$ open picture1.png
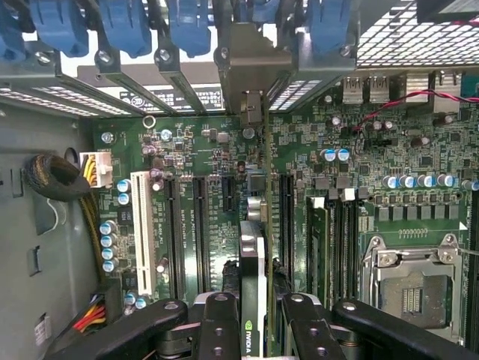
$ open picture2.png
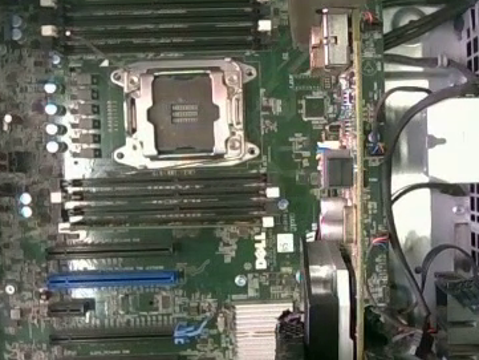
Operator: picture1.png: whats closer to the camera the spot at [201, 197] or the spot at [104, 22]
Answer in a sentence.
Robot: The spot at [104, 22] is nearer the lens.
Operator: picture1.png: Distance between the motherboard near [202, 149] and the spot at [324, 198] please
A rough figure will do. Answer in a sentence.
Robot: My estimate is 4 in.
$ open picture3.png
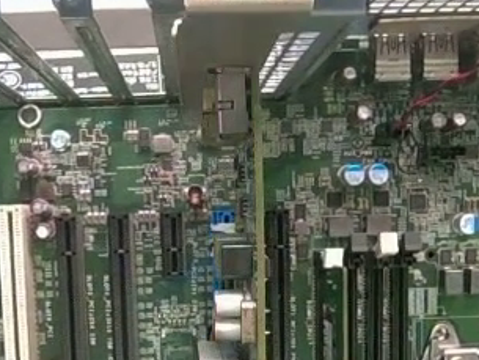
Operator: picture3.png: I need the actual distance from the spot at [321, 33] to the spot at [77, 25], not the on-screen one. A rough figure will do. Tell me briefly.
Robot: Somewhere around 2 in.
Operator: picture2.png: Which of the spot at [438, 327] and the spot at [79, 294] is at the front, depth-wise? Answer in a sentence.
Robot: The spot at [438, 327] is the nearer one.
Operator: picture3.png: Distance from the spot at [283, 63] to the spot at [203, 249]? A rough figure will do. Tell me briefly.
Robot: Around 3 in, point to point.
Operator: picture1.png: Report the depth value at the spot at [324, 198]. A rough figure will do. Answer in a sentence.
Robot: It's 8 in away.
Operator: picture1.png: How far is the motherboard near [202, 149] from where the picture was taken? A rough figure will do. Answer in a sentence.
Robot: Its depth is about 8 in.
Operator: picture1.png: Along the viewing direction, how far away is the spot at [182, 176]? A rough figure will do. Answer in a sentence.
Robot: Its depth is about 8 in.
